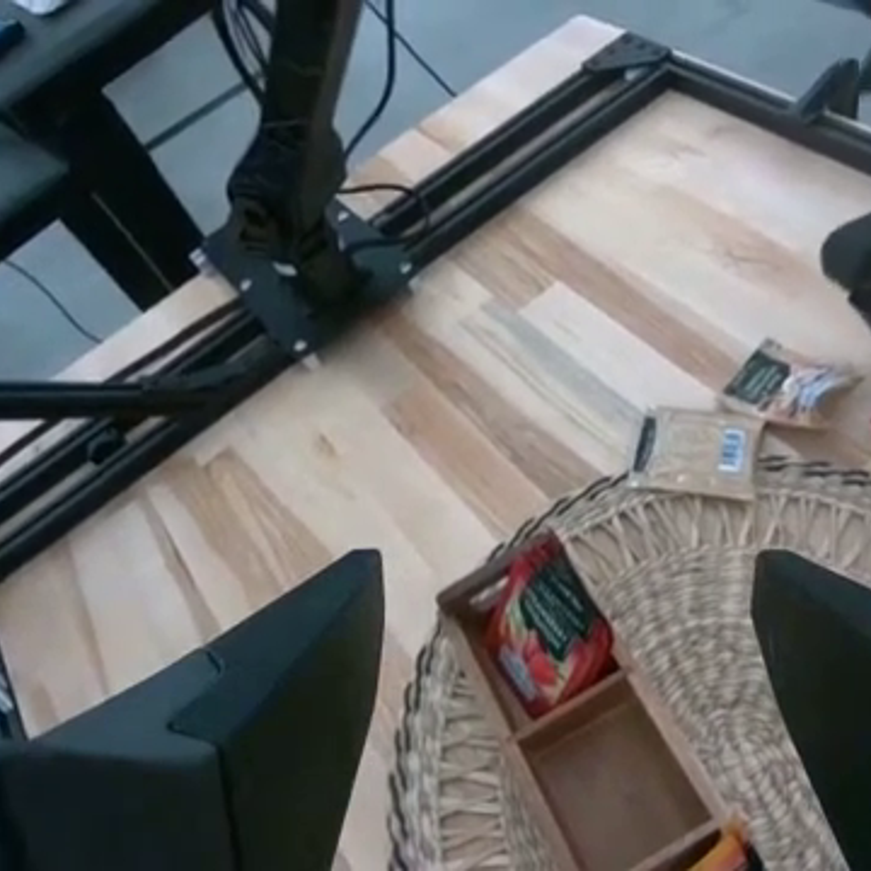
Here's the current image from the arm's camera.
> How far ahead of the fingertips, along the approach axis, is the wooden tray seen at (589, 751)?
23.0 cm
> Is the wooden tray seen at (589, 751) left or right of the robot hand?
right
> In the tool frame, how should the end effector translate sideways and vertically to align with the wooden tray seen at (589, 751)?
3.9 cm to the right and 24.1 cm down
